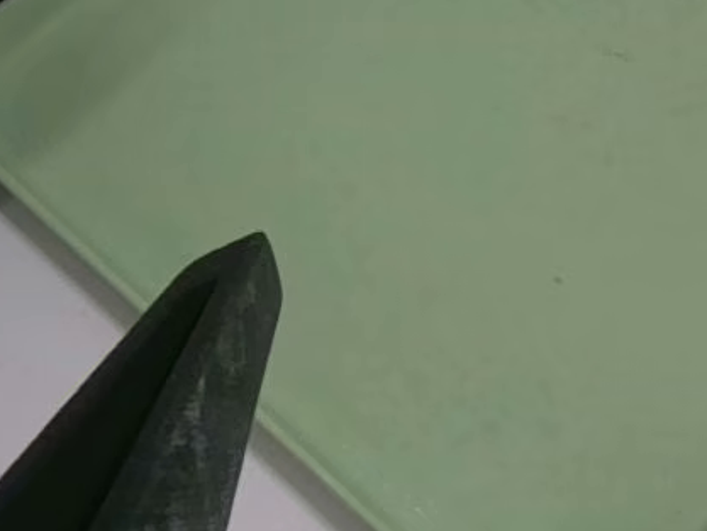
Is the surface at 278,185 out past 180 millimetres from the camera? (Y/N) Y
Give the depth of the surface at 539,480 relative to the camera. 298 millimetres
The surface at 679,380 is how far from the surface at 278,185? 133 millimetres
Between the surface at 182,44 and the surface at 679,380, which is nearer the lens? The surface at 679,380
